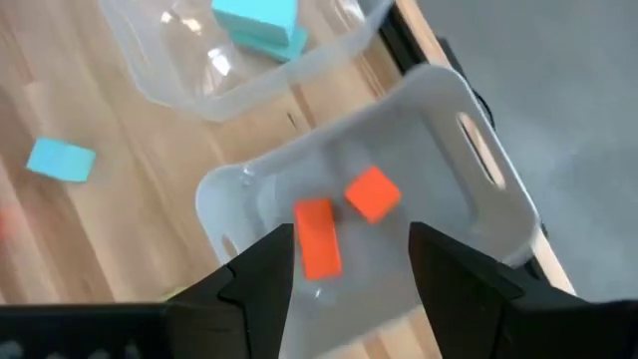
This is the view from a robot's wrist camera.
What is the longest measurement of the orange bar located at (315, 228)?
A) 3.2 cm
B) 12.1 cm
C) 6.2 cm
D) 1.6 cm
C
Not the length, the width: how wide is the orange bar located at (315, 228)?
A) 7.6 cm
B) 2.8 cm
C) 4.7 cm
B
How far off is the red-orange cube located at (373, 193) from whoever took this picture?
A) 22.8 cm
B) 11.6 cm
A
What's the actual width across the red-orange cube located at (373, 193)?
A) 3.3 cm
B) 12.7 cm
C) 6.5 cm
A
